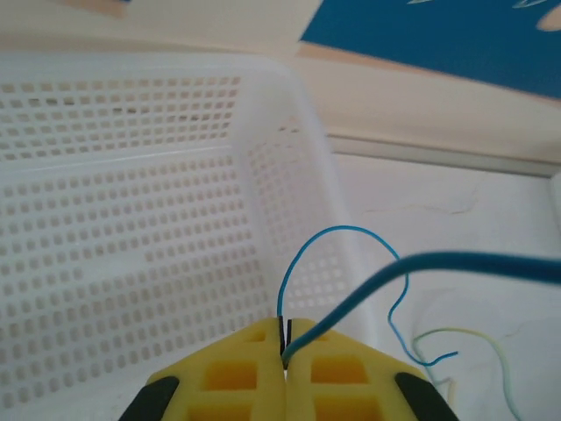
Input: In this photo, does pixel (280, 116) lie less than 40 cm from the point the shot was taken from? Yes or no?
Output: yes
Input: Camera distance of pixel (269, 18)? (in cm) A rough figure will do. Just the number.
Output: 25
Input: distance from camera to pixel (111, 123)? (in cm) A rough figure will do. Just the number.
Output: 28
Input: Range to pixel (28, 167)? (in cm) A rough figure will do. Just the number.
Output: 28
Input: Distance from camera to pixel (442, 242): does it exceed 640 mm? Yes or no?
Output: no
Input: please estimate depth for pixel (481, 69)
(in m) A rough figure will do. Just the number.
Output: 0.32
